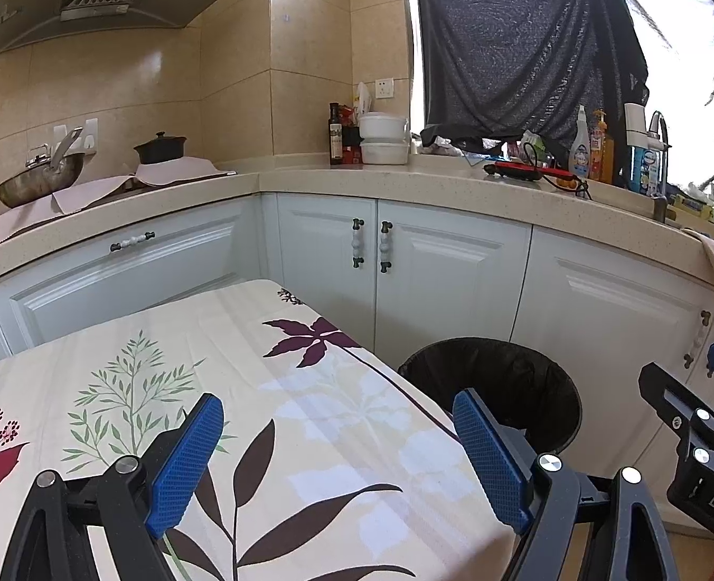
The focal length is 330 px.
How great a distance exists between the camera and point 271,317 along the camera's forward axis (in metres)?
0.441

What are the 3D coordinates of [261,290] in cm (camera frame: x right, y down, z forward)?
(-15.9, -0.1, 52.4)

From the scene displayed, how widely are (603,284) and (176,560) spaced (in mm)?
687

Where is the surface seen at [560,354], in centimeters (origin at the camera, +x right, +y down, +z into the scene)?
(41.5, 12.2, 55.7)

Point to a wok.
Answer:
(40, 178)

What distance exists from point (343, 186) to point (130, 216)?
1.648ft

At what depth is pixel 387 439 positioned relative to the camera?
24.9 centimetres

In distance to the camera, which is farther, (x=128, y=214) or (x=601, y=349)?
(x=128, y=214)

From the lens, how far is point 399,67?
1.057m

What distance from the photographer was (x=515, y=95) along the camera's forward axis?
0.920 m

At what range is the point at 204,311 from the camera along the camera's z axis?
1.498ft

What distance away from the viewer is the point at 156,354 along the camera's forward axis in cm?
34.7

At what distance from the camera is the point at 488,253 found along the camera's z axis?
59.8 centimetres

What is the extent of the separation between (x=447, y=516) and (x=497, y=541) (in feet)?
0.142

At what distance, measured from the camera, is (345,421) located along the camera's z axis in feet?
0.878

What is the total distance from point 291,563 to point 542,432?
422 mm

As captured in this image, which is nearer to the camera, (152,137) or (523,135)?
(523,135)

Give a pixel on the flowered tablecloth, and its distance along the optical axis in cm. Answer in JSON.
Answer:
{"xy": [164, 379], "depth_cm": 30.5}

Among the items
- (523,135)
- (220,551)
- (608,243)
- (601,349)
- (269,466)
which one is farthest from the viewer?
(523,135)
